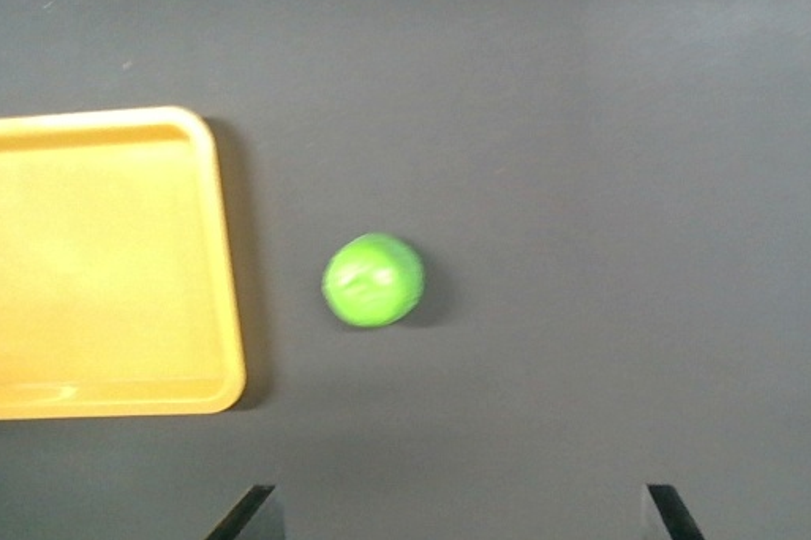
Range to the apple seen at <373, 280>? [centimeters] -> 47.3 centimeters
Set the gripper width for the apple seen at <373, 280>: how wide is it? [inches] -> 3.2 inches
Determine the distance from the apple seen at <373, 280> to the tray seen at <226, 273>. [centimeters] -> 14.3 centimeters
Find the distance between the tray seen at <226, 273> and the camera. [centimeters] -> 51.9 centimeters
